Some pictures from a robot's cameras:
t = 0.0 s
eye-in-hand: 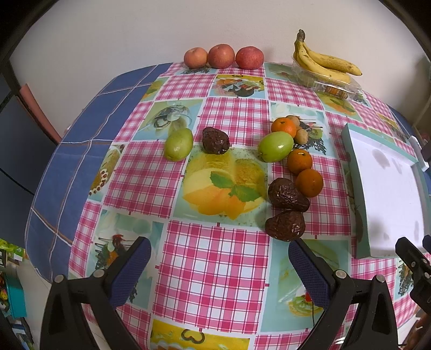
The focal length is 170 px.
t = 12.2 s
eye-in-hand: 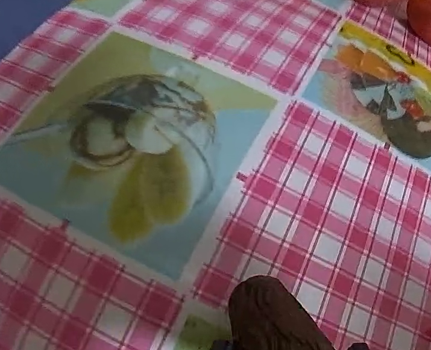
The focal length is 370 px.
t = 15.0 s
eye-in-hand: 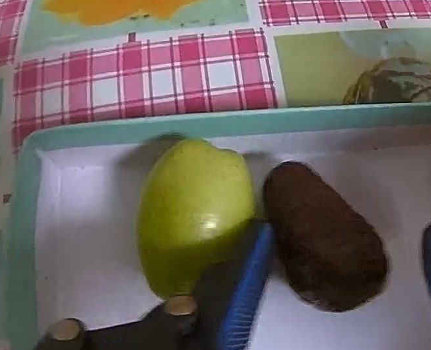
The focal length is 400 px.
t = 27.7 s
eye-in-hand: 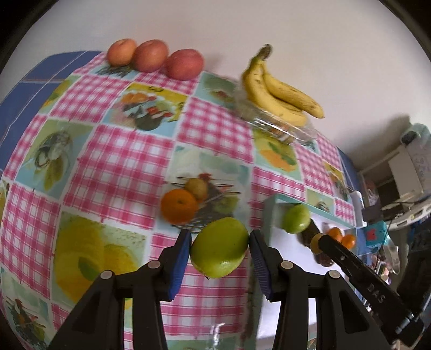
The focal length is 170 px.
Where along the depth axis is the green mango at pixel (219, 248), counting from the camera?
4.1 inches
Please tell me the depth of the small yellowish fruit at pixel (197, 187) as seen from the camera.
7.4 inches
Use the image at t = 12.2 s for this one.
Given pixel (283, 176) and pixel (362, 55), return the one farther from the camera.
pixel (362, 55)
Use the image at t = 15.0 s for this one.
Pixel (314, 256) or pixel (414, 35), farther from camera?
pixel (414, 35)
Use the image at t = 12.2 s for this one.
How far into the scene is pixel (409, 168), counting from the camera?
7.7 inches
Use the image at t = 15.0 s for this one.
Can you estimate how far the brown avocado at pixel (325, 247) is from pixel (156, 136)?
2.7 inches
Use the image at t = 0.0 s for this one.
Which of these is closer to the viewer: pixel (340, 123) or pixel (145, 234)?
pixel (145, 234)
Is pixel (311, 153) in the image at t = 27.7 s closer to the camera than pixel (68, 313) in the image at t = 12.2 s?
no
